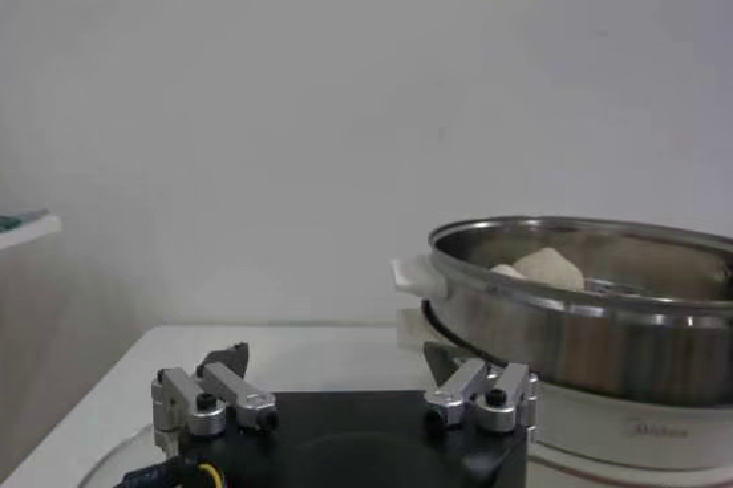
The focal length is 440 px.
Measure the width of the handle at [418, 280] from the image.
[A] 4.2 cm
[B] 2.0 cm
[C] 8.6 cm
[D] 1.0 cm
A

